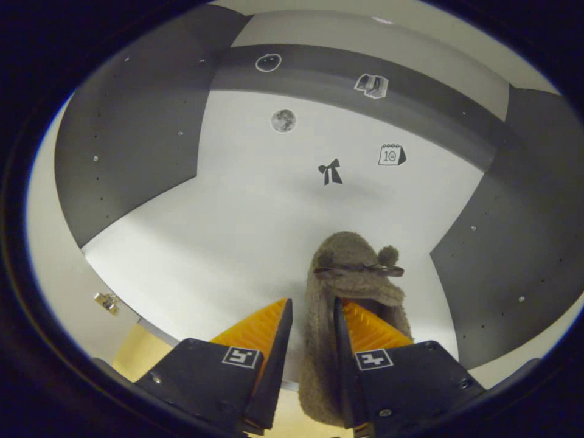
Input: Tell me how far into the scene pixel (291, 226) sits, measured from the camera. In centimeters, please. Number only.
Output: 30.3
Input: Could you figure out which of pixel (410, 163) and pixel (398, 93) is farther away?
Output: pixel (410, 163)
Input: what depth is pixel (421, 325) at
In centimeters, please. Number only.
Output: 16.9
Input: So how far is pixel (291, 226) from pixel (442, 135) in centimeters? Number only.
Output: 28.5
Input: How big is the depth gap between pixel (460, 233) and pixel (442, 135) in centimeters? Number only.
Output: 3.2
